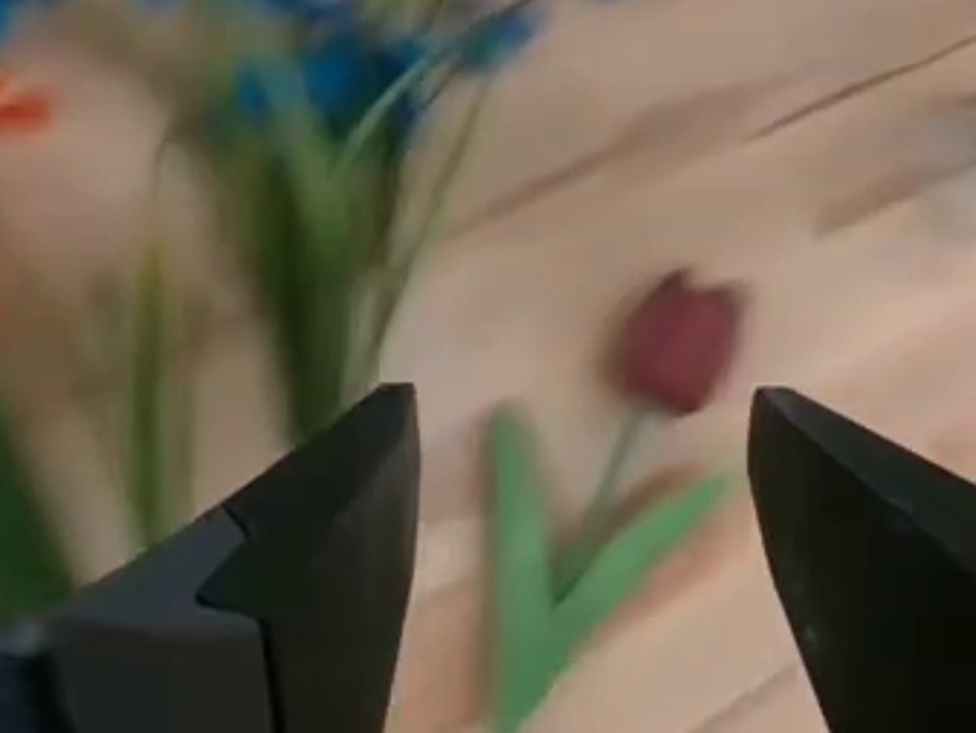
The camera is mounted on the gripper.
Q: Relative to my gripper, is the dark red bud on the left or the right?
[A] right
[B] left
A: A
